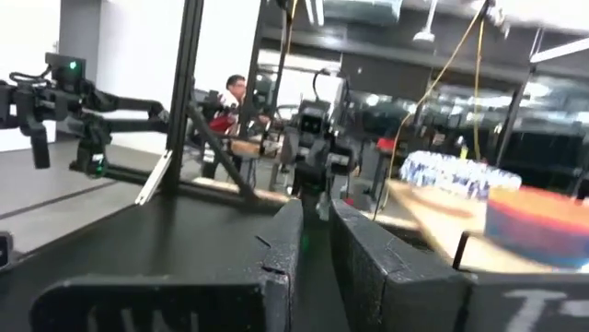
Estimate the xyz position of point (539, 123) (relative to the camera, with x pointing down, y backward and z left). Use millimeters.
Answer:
(-525, -3667, -3053)

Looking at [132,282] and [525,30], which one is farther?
[525,30]

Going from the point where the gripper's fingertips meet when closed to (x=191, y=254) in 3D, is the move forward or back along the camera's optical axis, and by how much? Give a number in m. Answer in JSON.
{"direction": "forward", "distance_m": 0.430}

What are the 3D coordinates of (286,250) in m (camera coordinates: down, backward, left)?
(0.020, -0.070, 0.001)

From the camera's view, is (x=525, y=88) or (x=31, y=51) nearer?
(x=31, y=51)

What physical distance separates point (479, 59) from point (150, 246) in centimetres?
438.5

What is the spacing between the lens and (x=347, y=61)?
3.881 metres

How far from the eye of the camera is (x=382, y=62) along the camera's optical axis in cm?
383.5

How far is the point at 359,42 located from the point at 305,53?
2.336 feet

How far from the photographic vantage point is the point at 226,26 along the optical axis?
11.529ft

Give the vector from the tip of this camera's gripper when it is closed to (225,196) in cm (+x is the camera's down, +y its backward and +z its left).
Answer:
(6.8, -72.7, 19.6)

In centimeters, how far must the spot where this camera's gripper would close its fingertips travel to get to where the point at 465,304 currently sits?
7.3

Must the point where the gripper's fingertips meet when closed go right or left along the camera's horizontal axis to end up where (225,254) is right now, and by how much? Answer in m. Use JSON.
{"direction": "left", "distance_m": 0.135}

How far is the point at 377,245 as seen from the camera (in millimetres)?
71

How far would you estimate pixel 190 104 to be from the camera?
72.2 centimetres

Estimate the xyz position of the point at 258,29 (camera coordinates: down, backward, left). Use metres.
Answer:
(-1.599, -3.508, 0.405)

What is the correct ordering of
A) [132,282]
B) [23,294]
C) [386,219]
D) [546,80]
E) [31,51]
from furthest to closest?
[546,80], [31,51], [386,219], [23,294], [132,282]

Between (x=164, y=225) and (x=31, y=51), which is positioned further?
(x=31, y=51)

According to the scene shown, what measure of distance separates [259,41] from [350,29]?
1.211 metres

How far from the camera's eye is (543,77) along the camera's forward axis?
143.45 inches

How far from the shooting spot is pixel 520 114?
369.6 cm

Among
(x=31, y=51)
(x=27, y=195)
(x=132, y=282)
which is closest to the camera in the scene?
(x=132, y=282)

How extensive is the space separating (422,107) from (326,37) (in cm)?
153.3

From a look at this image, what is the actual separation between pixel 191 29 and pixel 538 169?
4473 mm

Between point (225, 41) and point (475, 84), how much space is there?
3132mm

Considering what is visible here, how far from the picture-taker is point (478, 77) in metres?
3.738

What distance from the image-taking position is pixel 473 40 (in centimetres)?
373.1
